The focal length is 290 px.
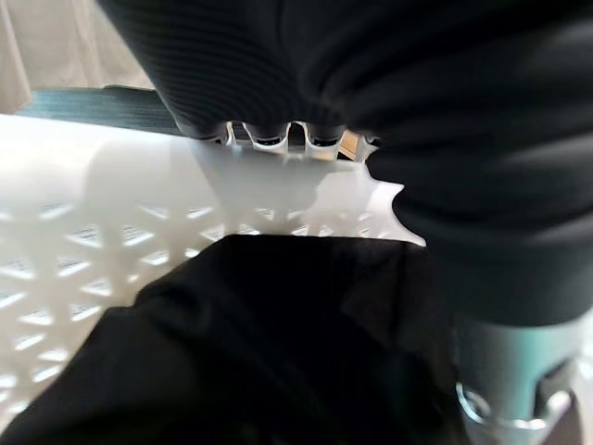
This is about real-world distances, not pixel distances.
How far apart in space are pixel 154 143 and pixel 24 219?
58mm

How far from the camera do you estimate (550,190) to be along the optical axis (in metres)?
0.048

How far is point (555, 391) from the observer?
7.0cm

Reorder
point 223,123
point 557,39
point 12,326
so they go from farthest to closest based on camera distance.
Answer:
point 12,326 > point 223,123 > point 557,39

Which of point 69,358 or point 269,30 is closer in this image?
point 269,30

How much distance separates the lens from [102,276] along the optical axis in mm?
126

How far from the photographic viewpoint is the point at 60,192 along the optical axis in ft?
0.346

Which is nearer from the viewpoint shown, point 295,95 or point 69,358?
point 295,95

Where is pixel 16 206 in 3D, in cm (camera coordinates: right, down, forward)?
(-10.4, -1.2, 10.5)

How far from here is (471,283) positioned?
6.3 cm

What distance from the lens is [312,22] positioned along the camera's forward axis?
0.153 feet

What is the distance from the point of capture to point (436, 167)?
55 mm

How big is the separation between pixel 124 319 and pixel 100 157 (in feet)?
0.218

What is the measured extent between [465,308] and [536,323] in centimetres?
1.3

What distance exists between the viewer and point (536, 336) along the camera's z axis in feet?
0.209

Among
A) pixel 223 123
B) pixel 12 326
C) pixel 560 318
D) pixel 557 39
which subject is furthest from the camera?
pixel 12 326

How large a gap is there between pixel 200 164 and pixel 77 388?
3.68 inches

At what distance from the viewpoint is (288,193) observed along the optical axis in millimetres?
118

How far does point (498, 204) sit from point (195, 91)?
0.232 ft

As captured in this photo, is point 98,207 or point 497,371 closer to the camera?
point 497,371

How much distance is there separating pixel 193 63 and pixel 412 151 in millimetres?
50

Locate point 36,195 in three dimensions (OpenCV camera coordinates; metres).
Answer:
(-0.096, -0.016, 0.104)

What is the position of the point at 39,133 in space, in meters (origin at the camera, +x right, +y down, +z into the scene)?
(-0.087, -0.035, 0.095)
